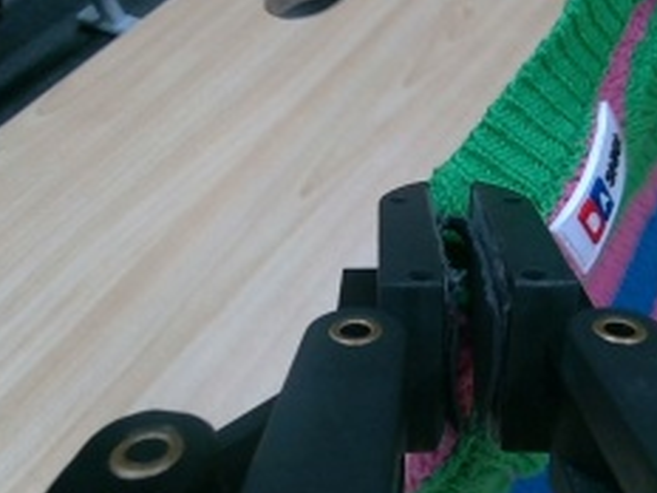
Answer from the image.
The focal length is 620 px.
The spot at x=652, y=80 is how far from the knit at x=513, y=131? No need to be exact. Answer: 5 cm.
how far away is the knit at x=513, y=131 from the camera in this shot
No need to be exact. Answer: 12 cm.
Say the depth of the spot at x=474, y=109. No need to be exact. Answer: 27 cm.
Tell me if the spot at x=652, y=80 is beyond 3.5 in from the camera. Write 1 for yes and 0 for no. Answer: 1
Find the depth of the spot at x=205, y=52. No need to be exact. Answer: 34 cm.
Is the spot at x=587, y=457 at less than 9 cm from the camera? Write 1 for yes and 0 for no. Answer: 1
